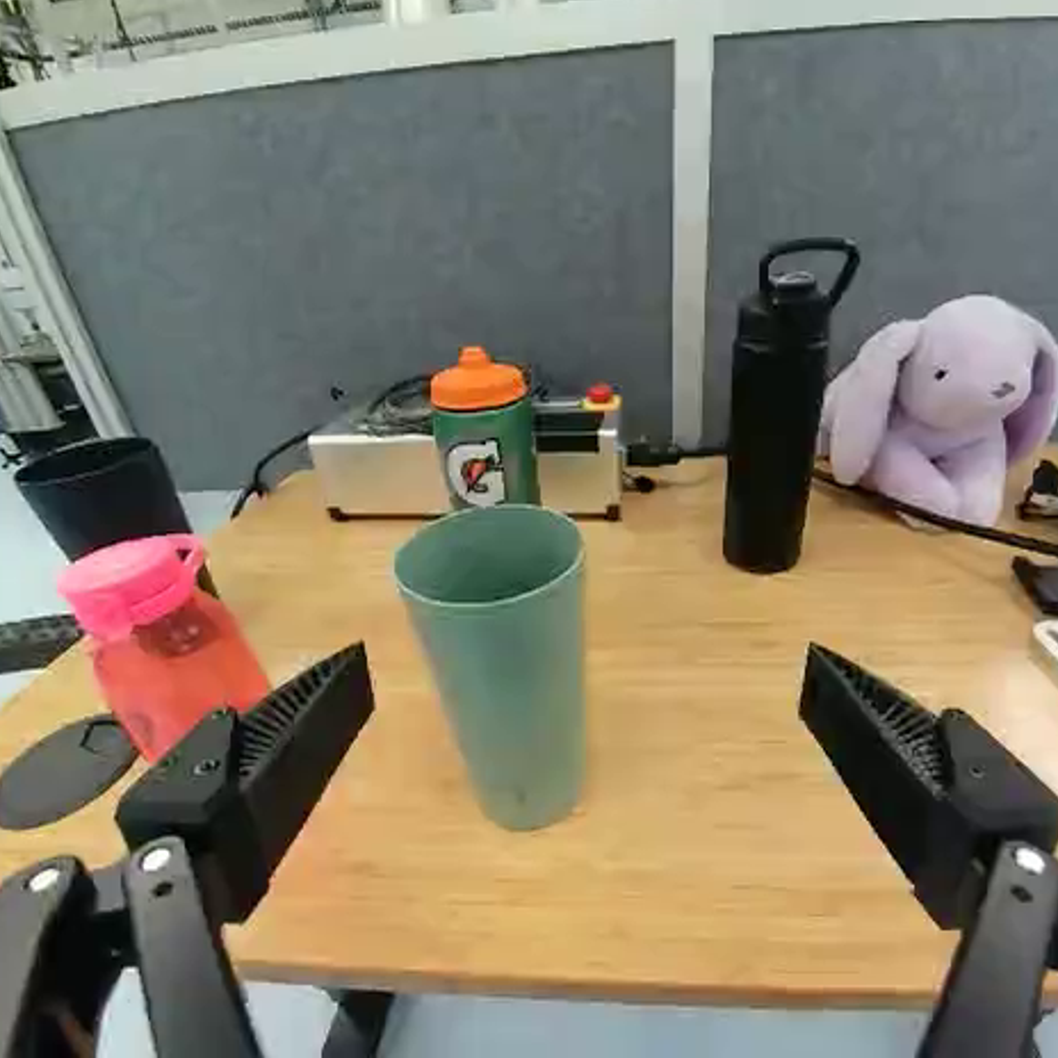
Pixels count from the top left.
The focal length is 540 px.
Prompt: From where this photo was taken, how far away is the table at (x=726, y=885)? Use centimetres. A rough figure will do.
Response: approximately 27 cm

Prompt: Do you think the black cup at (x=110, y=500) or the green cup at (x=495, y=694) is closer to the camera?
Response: the green cup

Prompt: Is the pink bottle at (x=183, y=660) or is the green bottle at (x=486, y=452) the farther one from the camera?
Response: the green bottle

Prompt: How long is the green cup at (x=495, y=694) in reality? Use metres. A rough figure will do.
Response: approximately 0.17 m

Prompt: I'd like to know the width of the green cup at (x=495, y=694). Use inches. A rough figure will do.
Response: approximately 3 in

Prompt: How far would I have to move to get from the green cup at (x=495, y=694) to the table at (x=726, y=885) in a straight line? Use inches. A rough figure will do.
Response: approximately 6 in

